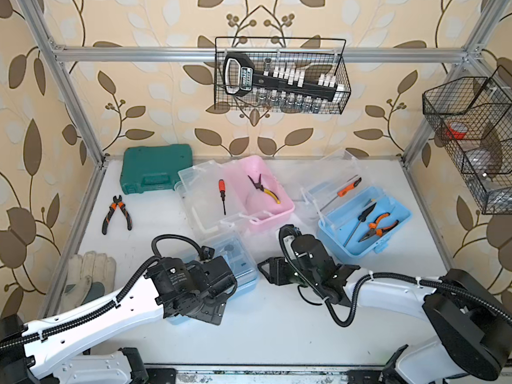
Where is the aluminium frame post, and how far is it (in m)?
(42, 29), 0.875 m
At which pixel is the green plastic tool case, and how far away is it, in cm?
(144, 167), 114.4 cm
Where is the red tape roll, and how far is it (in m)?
(457, 130), 0.820 m
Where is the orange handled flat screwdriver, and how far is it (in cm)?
(349, 188), 100.4 cm
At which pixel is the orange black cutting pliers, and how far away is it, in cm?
(118, 202), 108.5 cm
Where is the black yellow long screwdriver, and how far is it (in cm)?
(362, 218), 104.1 cm
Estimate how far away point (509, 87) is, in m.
0.804
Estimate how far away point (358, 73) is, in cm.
99.1
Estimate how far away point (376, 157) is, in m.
1.241
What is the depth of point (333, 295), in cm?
65.3
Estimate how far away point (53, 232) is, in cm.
97.5
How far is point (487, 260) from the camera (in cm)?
88.4
